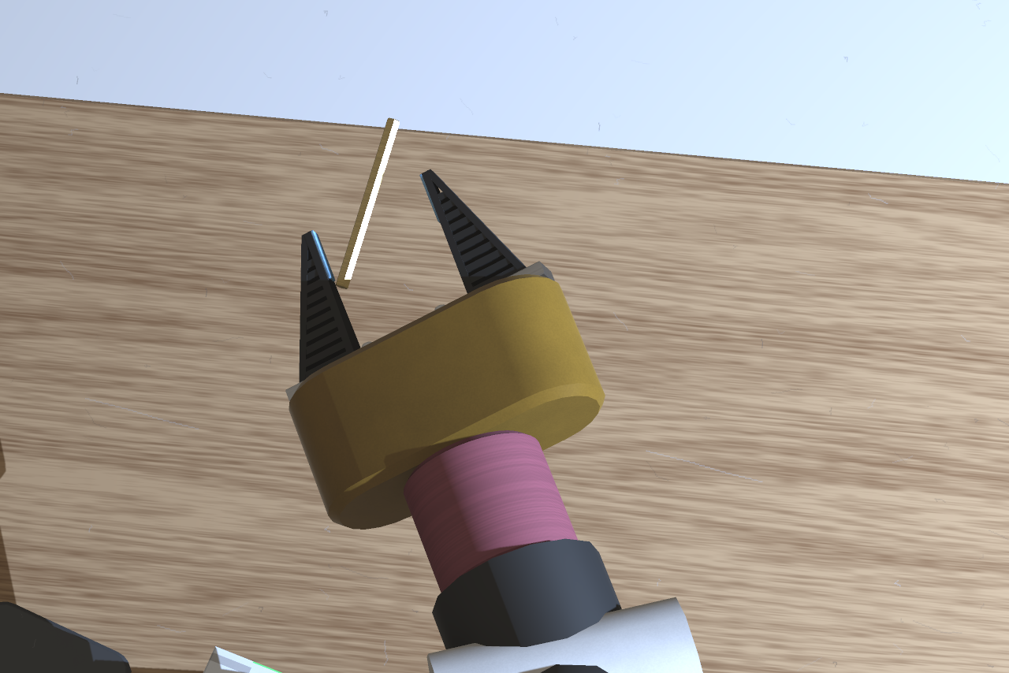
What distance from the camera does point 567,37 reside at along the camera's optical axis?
257.9 centimetres

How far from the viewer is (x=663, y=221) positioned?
1.778 meters

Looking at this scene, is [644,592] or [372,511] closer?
[372,511]

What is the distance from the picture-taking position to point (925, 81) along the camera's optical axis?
8.416 feet

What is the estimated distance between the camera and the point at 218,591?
171.6 centimetres

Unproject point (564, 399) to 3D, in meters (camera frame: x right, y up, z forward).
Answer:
(0.024, -0.025, 1.556)

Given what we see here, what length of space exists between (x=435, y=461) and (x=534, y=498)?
4.2cm

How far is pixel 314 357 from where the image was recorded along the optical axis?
161.0 centimetres

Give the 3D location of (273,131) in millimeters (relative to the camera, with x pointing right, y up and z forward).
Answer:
(-106, 94, 1796)

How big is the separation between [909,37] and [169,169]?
2.954ft

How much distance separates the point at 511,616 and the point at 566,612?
2.1 cm

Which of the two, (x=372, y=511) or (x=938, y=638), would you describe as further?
(x=938, y=638)

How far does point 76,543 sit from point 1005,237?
0.440 m

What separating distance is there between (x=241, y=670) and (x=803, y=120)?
987mm

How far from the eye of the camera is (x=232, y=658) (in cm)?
166.4

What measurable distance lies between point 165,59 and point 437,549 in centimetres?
108.0

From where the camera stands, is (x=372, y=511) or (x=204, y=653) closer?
(x=372, y=511)

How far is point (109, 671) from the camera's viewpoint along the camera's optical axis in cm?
169.5

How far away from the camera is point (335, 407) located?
5.177 ft

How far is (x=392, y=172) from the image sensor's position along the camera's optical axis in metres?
1.788

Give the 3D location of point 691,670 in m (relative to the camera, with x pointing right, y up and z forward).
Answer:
(0.071, -0.127, 1.492)
